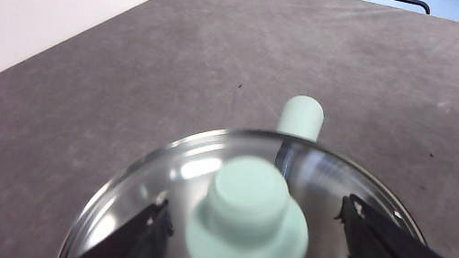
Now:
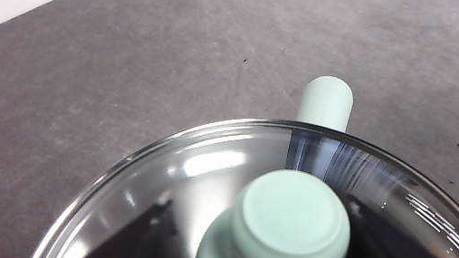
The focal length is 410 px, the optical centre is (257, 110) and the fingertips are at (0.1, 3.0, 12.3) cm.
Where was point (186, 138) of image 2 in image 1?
[181, 147]
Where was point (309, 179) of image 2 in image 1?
[260, 162]
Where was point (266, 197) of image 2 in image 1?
[231, 176]
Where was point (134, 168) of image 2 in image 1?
[137, 174]
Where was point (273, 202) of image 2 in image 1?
[238, 180]
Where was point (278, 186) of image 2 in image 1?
[239, 168]
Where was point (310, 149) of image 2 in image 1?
[279, 154]
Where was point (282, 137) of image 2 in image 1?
[257, 144]
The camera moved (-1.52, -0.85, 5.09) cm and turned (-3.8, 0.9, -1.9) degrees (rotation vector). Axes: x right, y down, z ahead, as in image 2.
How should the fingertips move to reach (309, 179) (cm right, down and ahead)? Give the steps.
In image 1: (260, 162)
Lens distortion: small
With the camera's turn undone = (260, 162) rotated by (3.8, -0.9, 1.9) degrees = (252, 135)
Parallax in x = 252 - 309 = -57 px
Pixels from centre = 252 - 257 = -5 px
Depth = (focal length × move right - pixels from centre × move ahead) / parallax = (410 × (-1.52) - (-5) × 5.09) / (-57) = (-623.2 - (-25.45)) / (-57) = -597.75 / (-57) = 10.5 cm
Right of the camera = (x - centre x) × depth / focal length = (309 - 257) × 10.5 / 410 = 1.3 cm
Down from the camera = (y - centre y) × depth / focal length = (179 - 110) × 10.5 / 410 = 1.8 cm
Offset = (right, down, depth) - fingertips = (1.3, 1.8, 10.5) - (0.1, 3.0, 12.3) = (1.2, -1.2, -1.8) cm
Is that point where the fingertips would close? maybe
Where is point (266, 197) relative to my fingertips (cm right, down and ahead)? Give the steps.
In image 1: (231, 176)
Lens distortion: small
With the camera's turn undone = (231, 176) rotated by (3.8, -0.9, 1.9) degrees = (223, 147)
Parallax in y = 147 - 197 = -50 px
Pixels from centre = 147 - 110 = 37 px
Depth = (focal length × move down - pixels from centre × move ahead) / parallax = (410 × (-0.85) - 37 × 5.09) / (-50) = (-348.5 - 188.33) / (-50) = -536.83 / (-50) = 10.7 cm
Right of the camera = (x - centre x) × depth / focal length = (266 - 257) × 10.7 / 410 = 0.2 cm
Down from the camera = (y - centre y) × depth / focal length = (197 - 110) × 10.7 / 410 = 2.3 cm
Offset = (right, down, depth) - fingertips = (0.2, 2.3, 10.7) - (0.1, 3.0, 12.3) = (0.1, -0.7, -1.6) cm
Is that point where the fingertips would close? maybe
